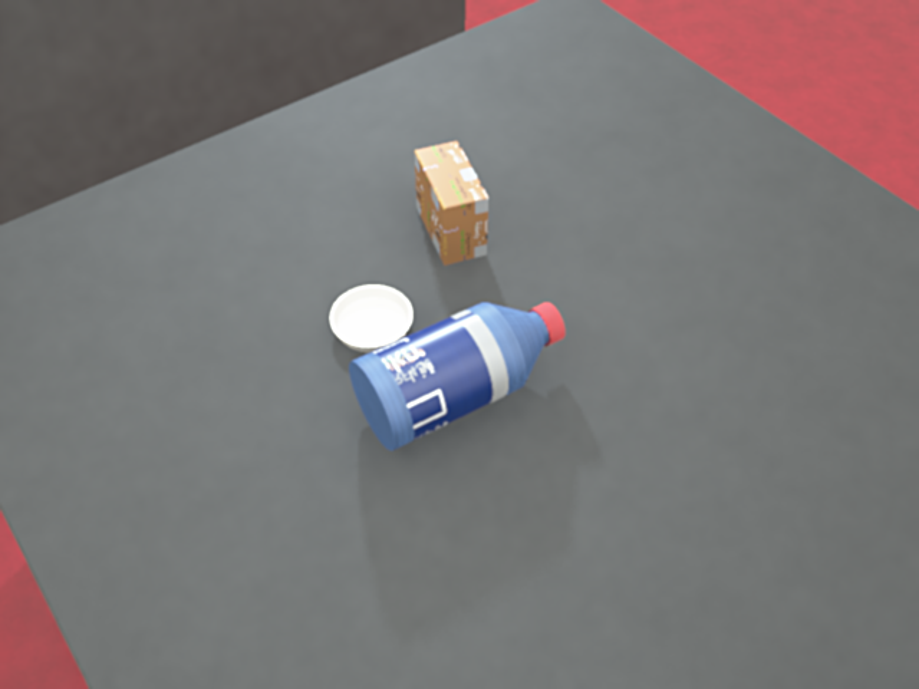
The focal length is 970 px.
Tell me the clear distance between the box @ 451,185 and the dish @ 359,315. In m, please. 0.05
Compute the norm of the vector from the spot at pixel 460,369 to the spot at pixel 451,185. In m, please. 0.18
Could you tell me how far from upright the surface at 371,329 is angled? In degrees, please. 90
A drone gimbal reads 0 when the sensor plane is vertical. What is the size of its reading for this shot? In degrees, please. 51
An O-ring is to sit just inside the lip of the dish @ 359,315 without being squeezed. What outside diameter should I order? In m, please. 0.06
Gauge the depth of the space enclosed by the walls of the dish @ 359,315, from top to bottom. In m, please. 0.01
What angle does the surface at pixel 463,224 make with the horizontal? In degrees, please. 90
